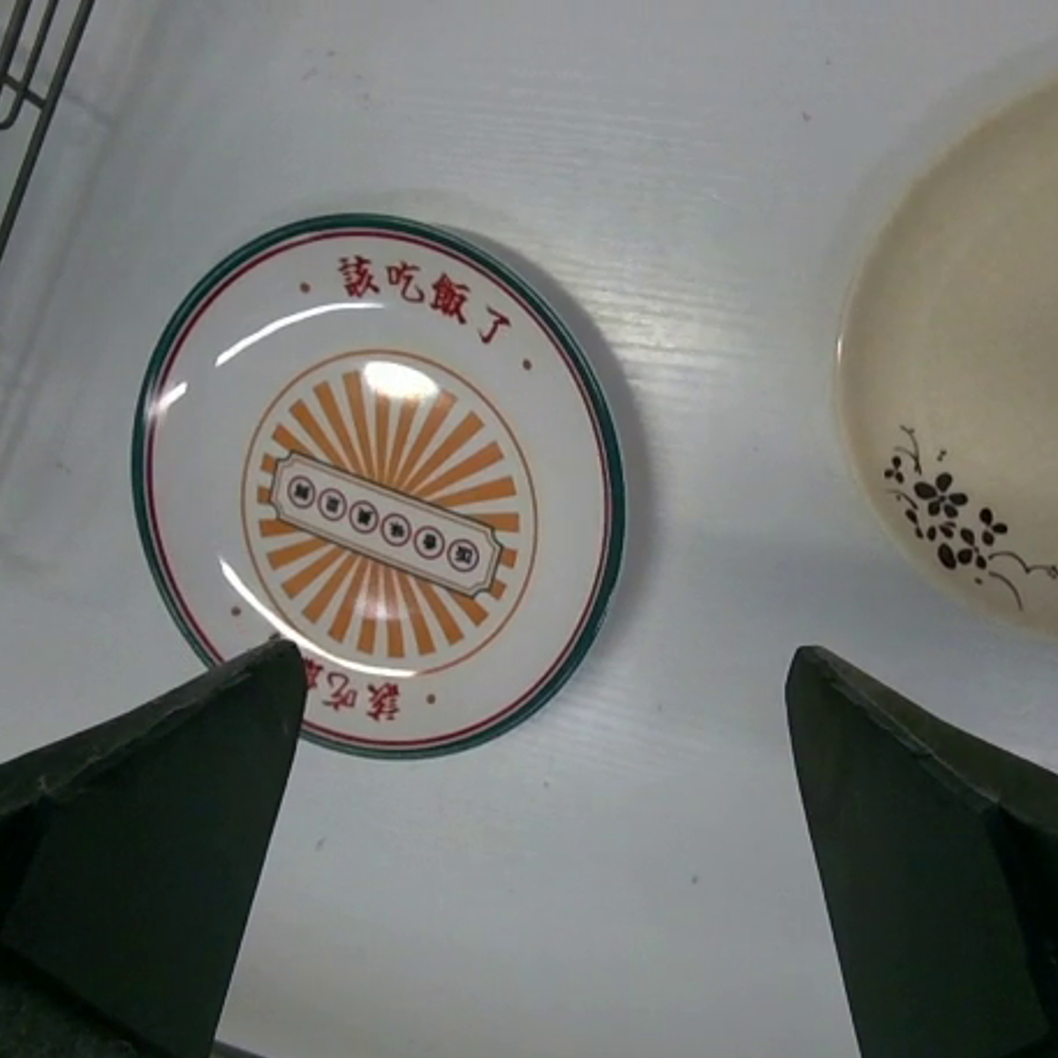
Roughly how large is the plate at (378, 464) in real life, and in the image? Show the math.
True span ≈ 17.8 cm
Edges: (379, 218), (379, 755)
Span in the image = 755 - 218 = 537 px
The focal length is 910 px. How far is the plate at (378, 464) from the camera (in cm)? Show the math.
Depth = focal length * true span / span in the image = 910 * 17.8 / 537 = 30.2 cm
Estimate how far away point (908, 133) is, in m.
0.246
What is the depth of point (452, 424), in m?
0.293
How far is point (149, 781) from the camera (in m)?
0.098
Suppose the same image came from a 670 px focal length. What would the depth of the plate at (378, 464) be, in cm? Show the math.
Depth = focal length * true span / span in the image = 670 * 17.8 / 537 = 22.2 cm
